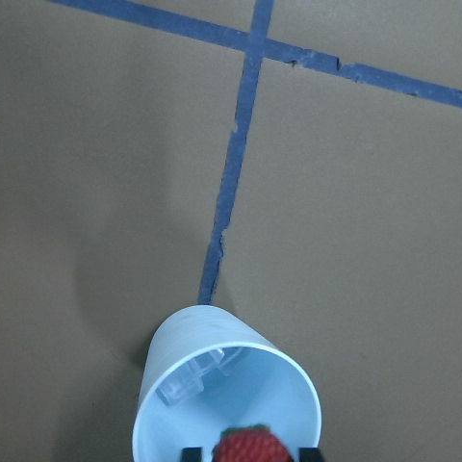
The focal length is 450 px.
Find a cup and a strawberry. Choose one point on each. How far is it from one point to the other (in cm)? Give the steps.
Cup: at (281, 390), depth ≈ 21.3 cm
Strawberry: at (251, 443), depth ≈ 15.3 cm
Offset in the image plane ≈ 1.9 cm
Depth offset = 21.3 − 15.3 = 6.0 cm
Straight-line distance = √(offset in the image plane² + depth offset²) = √(1.9² + 6.0²) = 6.3 cm
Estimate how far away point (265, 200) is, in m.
0.253
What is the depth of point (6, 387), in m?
0.240
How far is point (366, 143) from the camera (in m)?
0.259
